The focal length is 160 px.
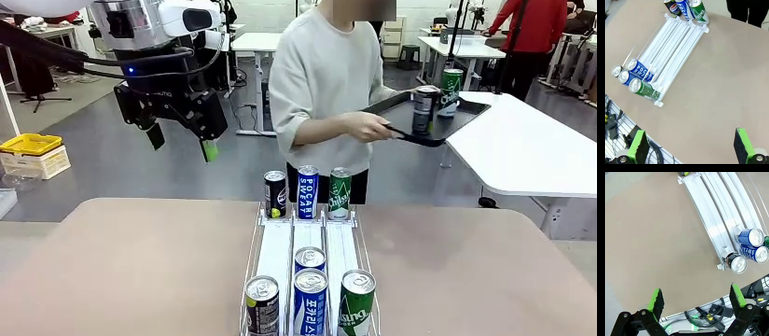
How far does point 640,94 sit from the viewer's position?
0.541m

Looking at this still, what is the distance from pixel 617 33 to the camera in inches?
35.29

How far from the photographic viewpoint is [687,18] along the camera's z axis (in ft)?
2.284

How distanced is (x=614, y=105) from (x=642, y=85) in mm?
514

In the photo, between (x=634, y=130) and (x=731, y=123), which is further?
(x=634, y=130)

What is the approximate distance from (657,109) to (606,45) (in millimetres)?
580

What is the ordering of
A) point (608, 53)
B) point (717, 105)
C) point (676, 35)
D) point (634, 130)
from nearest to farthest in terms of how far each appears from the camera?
point (717, 105), point (676, 35), point (634, 130), point (608, 53)

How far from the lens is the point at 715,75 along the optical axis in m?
0.585

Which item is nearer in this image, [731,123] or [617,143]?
[731,123]

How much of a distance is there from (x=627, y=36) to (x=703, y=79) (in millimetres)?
532

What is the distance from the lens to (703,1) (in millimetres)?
1907

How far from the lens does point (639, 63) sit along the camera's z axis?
1.891 ft

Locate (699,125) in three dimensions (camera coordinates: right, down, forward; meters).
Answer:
(0.042, 0.153, 0.549)

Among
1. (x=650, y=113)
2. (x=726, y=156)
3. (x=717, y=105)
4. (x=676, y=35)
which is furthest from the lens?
(x=676, y=35)

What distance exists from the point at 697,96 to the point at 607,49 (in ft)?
2.160

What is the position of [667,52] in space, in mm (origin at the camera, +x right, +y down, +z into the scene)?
(-84, -129, 689)

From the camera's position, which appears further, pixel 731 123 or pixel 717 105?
pixel 717 105

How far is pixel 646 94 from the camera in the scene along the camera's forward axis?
55.8 cm

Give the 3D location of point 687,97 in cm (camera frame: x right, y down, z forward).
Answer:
(0.1, 5.7, 59.9)

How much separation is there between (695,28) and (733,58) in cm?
22.2

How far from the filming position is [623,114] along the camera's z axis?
85.8cm

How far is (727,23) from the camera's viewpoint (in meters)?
0.634

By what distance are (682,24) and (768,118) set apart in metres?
0.537
